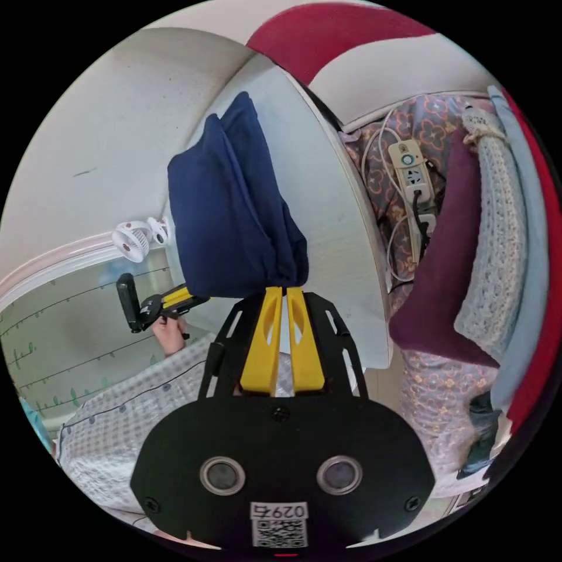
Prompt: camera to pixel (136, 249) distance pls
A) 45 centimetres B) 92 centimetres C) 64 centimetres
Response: A

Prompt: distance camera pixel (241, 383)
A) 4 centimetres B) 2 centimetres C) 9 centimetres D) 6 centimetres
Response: D

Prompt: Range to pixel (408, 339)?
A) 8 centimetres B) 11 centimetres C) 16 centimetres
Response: B

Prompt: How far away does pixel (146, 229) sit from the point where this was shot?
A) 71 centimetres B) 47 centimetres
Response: B

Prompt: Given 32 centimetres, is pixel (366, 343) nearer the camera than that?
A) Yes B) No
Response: A

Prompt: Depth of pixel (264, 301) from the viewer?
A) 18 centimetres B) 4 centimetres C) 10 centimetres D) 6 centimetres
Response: C

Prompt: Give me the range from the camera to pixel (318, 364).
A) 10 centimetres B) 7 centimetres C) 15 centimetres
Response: B

